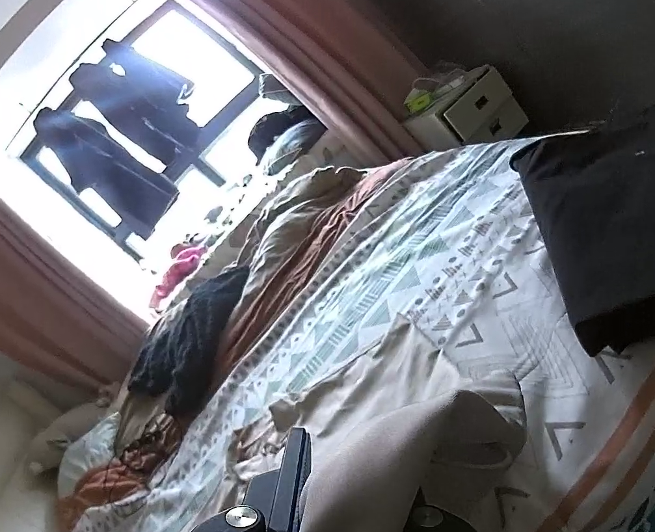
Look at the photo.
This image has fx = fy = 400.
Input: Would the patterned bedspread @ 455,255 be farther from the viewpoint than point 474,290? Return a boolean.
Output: true
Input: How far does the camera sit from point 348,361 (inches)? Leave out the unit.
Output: 24.4
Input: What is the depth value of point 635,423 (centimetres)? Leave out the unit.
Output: 22.9
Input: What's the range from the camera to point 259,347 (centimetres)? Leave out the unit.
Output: 96.4
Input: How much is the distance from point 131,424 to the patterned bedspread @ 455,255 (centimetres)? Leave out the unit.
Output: 119.6
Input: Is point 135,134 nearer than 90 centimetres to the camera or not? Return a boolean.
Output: false
